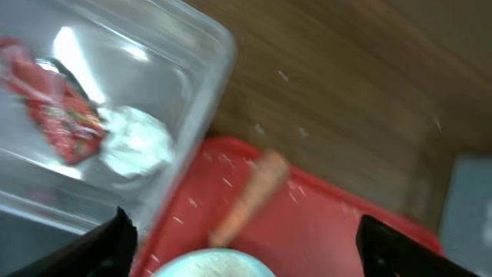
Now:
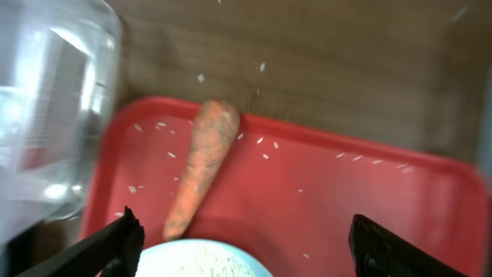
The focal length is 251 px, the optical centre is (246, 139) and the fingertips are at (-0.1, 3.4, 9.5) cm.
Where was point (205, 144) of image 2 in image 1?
[264, 182]
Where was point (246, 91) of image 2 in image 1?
[287, 146]
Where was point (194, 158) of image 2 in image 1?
[252, 191]
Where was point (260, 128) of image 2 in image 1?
[296, 177]
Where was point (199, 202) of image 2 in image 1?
[245, 224]
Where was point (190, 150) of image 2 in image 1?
[250, 184]
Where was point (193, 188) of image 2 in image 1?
[246, 212]
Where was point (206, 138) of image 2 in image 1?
[266, 179]
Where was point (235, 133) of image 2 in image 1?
[284, 179]
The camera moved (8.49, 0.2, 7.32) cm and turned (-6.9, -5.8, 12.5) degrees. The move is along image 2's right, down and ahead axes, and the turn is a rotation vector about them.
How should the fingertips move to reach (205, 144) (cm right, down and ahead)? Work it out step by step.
Same point in image 1: (264, 182)
Lens distortion: small
Corrected for the turn = (264, 182) rotated by (6.9, 5.8, -12.5) degrees = (295, 144)
Disparity in x = 295 - 205 = 90 px
Pixels from centre = 295 - 246 = 49 px
Depth = (focal length * move right - pixels from centre * move ahead) / disparity = (251 * 8.49 - 49 * 7.32) / 90 = (2130.99 - 358.68) / 90 = 1772.31 / 90 = 19.7 cm
Right of the camera = (x - centre x) * depth / focal length = (205 - 246) * 19.7 / 251 = -3.2 cm
Down from the camera = (y - centre y) * depth / focal length = (144 - 139) * 19.7 / 251 = 0.4 cm
From the fingertips = (right, down, depth) - fingertips = (-3.2, 0.4, 19.7) - (-0.1, 3.4, 9.5) = (-3.1, -3.0, 10.2) cm
Between the fingers? no
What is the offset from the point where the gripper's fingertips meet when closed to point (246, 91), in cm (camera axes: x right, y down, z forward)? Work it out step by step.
Same point in image 1: (287, 146)
Lens distortion: small
Corrected for the turn = (287, 146) rotated by (6.9, 5.8, -12.5) degrees = (311, 104)
Disparity in x = 311 - 246 = 65 px
Pixels from centre = 311 - 246 = 65 px
Depth = (focal length * move right - pixels from centre * move ahead) / disparity = (251 * 8.49 - 65 * 7.32) / 65 = (2130.99 - 475.8) / 65 = 1655.19 / 65 = 25.5 cm
Right of the camera = (x - centre x) * depth / focal length = (246 - 246) * 25.5 / 251 = 0.0 cm
Down from the camera = (y - centre y) * depth / focal length = (91 - 139) * 25.5 / 251 = -4.9 cm
From the fingertips = (right, down, depth) - fingertips = (0.0, -4.9, 25.5) - (-0.1, 3.4, 9.5) = (0.1, -8.3, 16.0) cm
Between the fingers? no
